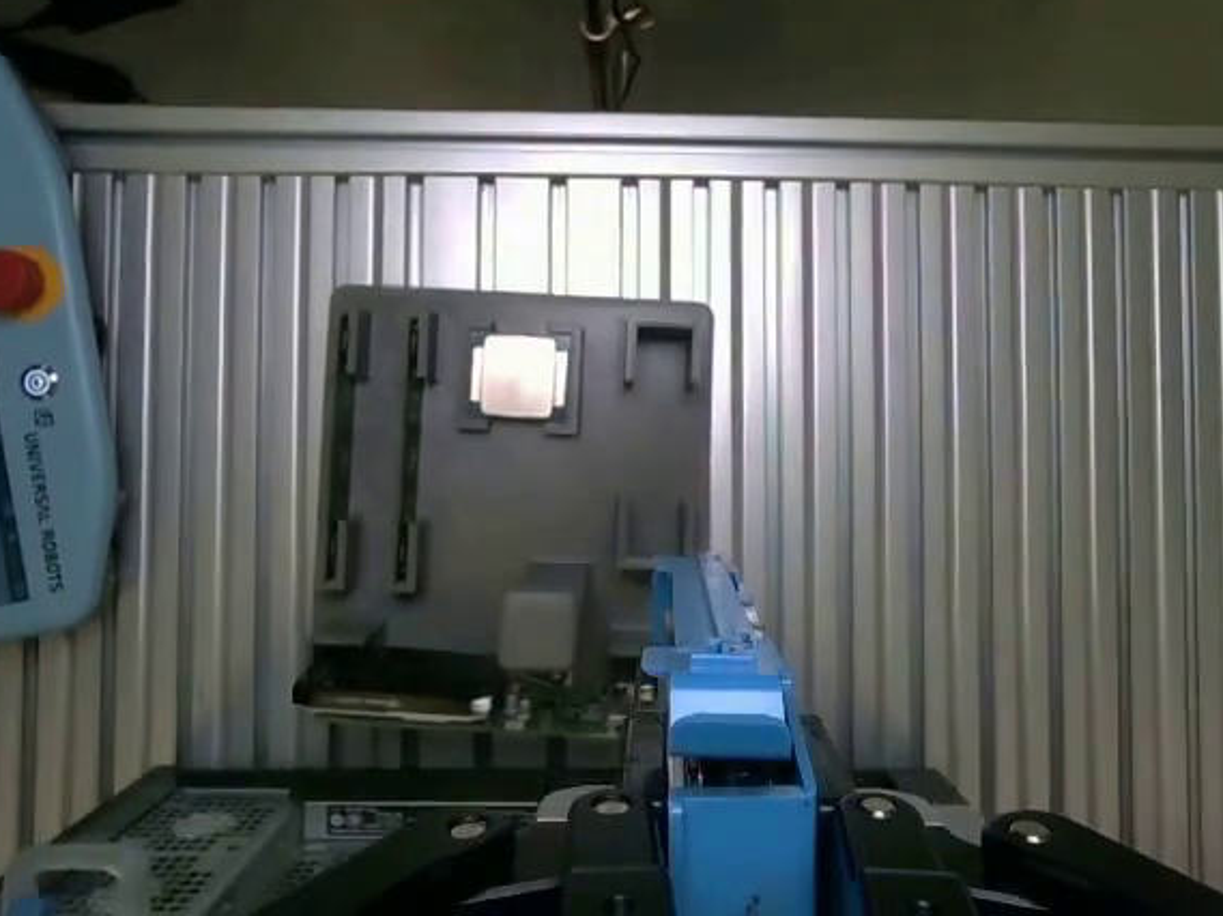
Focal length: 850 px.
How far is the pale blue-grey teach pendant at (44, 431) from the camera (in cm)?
42.2
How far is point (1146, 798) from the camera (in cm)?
46.9
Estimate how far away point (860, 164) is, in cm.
47.6
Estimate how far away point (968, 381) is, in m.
0.472
